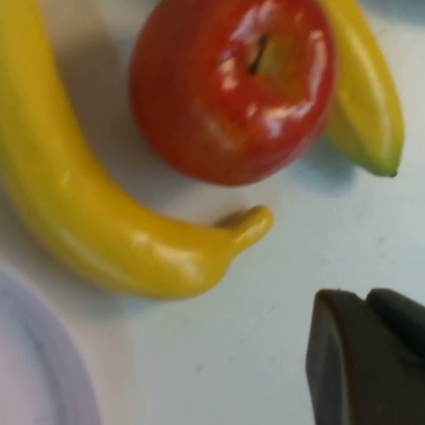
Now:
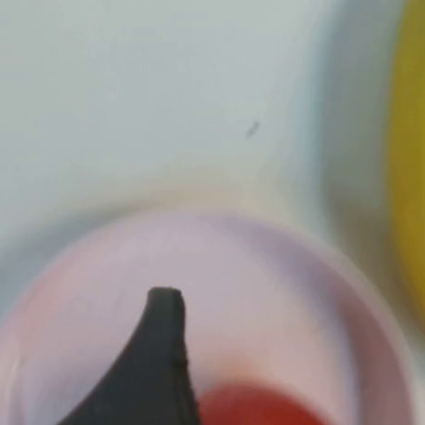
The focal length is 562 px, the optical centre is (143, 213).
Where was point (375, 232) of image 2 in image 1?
[8, 205]
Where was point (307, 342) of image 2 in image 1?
out of view
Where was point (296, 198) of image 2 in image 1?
out of view
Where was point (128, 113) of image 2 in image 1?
out of view
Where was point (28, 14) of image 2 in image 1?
out of view
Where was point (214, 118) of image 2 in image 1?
out of view
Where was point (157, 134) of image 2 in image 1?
out of view
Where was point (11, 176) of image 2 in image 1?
out of view
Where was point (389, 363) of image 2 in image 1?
[48, 321]
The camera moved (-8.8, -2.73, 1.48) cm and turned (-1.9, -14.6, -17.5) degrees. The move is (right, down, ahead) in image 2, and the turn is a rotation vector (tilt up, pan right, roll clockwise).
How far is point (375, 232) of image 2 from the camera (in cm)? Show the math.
In image 1: (8, 205)
Lens distortion: small
Without the rotation = (8, 205) rotated by (1.9, 14.6, 17.5) degrees = (163, 169)
Disparity in x = 163 − 375 = -212 px
Pixels from centre = 163 − 143 = 20 px
Depth = (focal length × move right − pixels from centre × move ahead) / disparity = (562 × (-8.8) − 20 × 1.48) / (-212) = (-4945.6 − 29.6) / (-212) = -4975.2 / (-212) = 23.5 cm
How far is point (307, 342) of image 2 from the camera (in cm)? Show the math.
In image 1: out of view, so can't triangulate
Depth ≈ 24.1 cm
